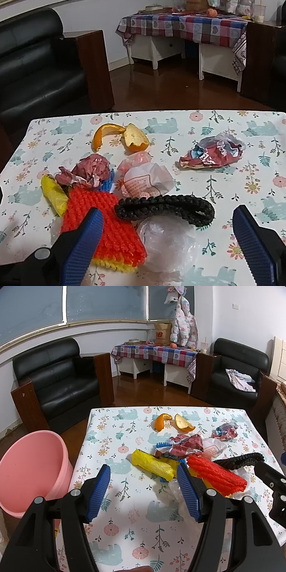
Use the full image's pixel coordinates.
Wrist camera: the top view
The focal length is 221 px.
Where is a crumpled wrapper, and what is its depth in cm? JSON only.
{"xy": [213, 153], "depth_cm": 28.7}
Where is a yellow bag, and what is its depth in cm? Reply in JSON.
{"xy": [53, 194], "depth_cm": 23.7}
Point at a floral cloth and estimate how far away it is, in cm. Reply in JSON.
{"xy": [278, 181], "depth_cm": 27.0}
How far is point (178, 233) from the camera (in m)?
0.179
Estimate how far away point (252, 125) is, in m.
0.365
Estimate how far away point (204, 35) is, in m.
1.413
